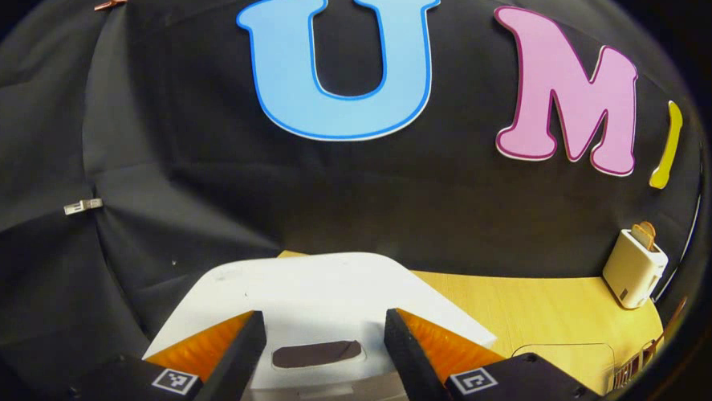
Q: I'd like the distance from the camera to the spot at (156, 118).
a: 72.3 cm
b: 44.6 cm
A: b
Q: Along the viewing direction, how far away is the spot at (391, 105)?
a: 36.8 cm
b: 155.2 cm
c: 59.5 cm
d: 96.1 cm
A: a
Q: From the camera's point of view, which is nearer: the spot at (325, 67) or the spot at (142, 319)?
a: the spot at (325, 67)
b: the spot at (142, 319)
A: a
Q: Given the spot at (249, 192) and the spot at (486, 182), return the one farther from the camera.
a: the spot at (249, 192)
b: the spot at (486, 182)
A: a
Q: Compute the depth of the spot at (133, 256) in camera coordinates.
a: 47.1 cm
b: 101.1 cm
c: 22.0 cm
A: a
